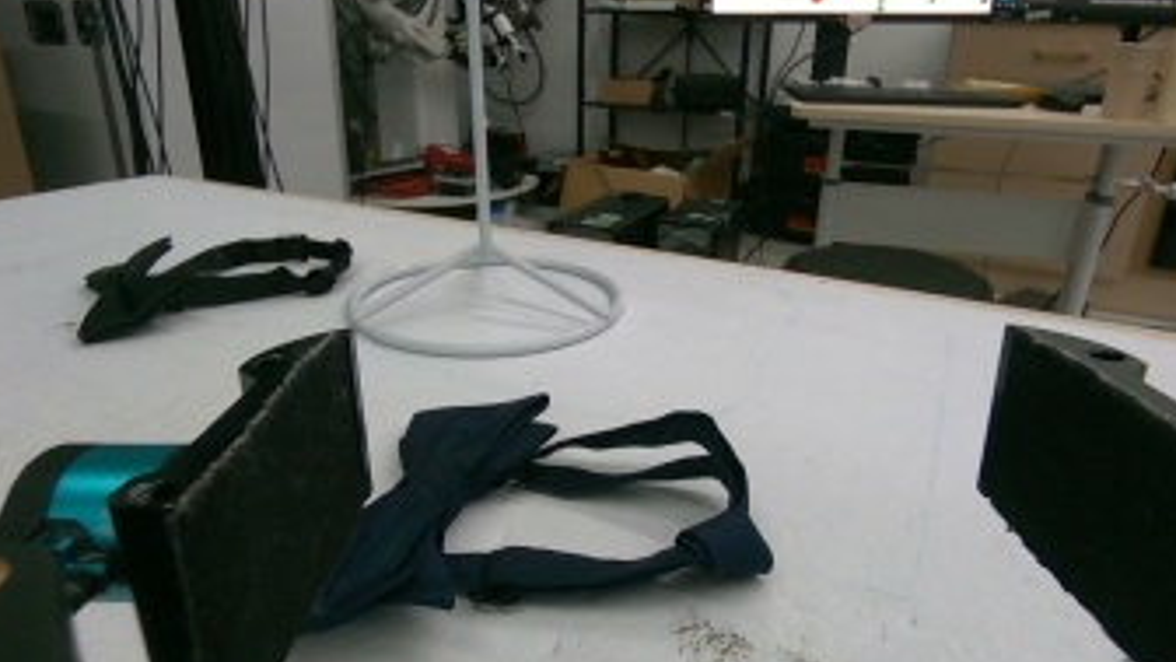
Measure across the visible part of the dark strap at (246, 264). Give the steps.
Physical size ≈ 12.5 cm
Edge pixels: (99, 297), (345, 243)
Apparent size = sqrt((345 - 99)^2 + (297 - 243)^2) = 252 px
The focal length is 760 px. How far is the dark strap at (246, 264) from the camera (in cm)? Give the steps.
Distance from the camera = focal length * physical size / apparent size = 760 * 12.5 / 252 = 37.7 cm
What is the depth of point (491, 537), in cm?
21.3
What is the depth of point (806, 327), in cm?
36.2
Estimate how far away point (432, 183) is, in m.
2.985
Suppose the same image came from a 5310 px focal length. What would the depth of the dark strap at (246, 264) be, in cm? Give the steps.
Distance from the camera = focal length * physical size / apparent size = 5310 * 12.5 / 252 = 263.4 cm
